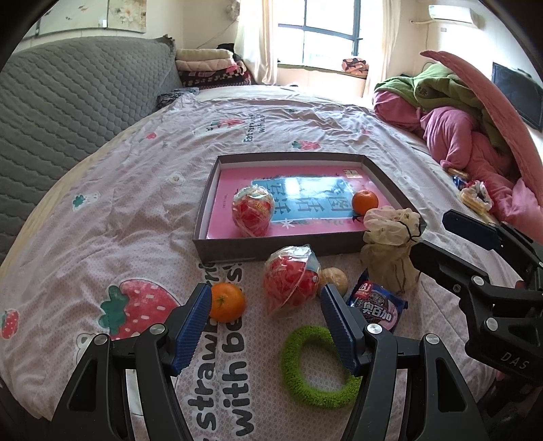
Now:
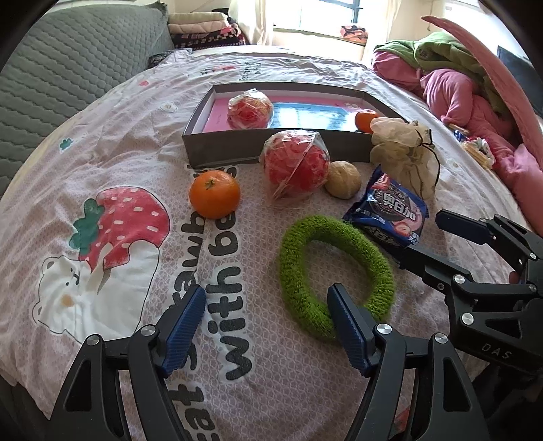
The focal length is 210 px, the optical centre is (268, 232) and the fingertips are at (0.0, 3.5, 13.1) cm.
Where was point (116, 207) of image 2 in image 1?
[141, 302]
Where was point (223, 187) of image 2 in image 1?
[231, 303]
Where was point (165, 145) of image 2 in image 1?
[176, 230]
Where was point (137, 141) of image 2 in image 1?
[149, 220]
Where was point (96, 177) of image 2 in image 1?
[115, 260]
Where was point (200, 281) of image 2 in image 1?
[217, 372]
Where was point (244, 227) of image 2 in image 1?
[249, 330]
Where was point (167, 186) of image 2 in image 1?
[182, 286]
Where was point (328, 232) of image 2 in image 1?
[319, 338]
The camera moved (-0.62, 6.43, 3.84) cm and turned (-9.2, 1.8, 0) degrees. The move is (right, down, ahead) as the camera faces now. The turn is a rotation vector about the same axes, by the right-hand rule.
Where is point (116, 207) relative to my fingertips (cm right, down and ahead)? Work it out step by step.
Same point in image 1: (141, 302)
Lens distortion: too large to triangulate
Estimated depth ≈ 14.6 cm
Right of the camera ≈ -13.1 cm
Down from the camera ≈ -2.2 cm
Offset = (right, down, depth) − fingertips = (-13.1, -2.2, 14.6) − (0.0, 3.5, 13.1) = (-13.1, -5.7, 1.5) cm
Between the fingers? no
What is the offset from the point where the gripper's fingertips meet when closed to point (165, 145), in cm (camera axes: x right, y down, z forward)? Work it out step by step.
Same point in image 1: (176, 230)
Lens distortion: too large to triangulate
Estimated depth ≈ 22.7 cm
Right of the camera ≈ -13.0 cm
Down from the camera ≈ -11.1 cm
Offset = (right, down, depth) − fingertips = (-13.0, -11.1, 22.7) − (0.0, 3.5, 13.1) = (-13.0, -14.6, 9.6) cm
Between the fingers? no
